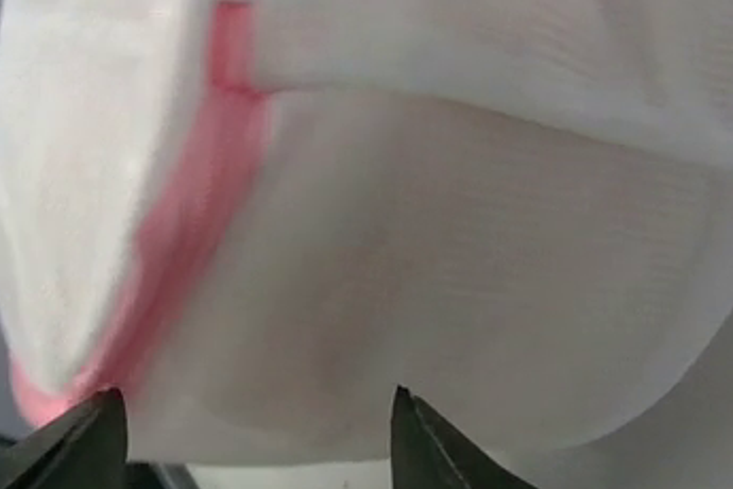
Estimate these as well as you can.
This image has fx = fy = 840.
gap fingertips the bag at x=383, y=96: 2.3 inches.
